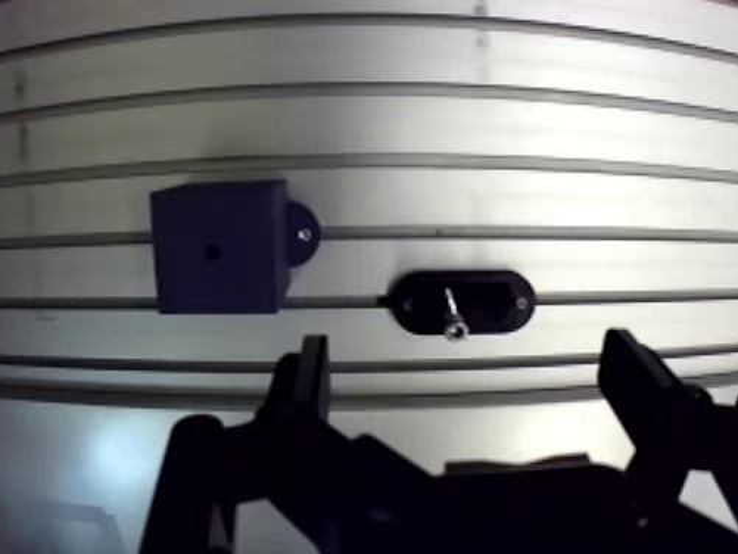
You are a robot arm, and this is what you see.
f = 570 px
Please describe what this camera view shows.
A pale, grooved metal surface fills most of the view, with a dark purplish boxy part on the left and a black part with rounded ends to the right of it. A shiny metal pin or bolt sticks out from the black part. The dark fingers of a gripper reach in from the bottom of the picture.
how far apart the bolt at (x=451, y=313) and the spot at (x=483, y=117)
about 0.137m
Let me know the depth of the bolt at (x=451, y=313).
about 0.368m
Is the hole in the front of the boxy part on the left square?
No, the hole in the front of that part is round.
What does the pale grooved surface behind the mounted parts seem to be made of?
Metal, probably aluminium
